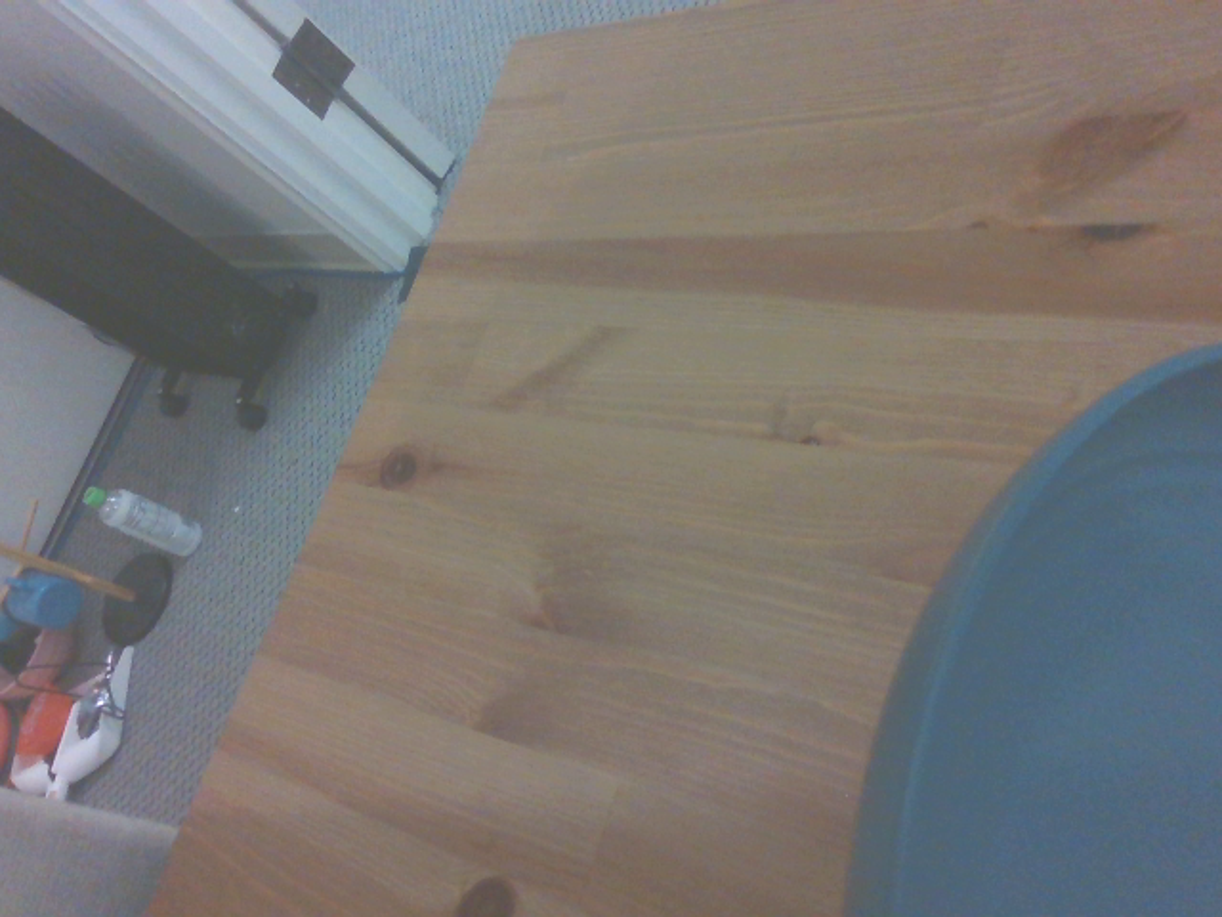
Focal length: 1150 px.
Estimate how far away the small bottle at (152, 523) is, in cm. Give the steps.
True size ≈ 20.2 cm
Edges: (87, 493), (198, 544)
Size in pixels = sqrt((198 - 87)^2 + (544 - 493)^2) = 122 px
Depth = focal length * true size / size in pixels = 1150 * 20.2 / 122 = 190.4 cm
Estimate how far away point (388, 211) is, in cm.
205.1
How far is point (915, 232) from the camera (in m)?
0.461
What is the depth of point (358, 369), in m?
2.051
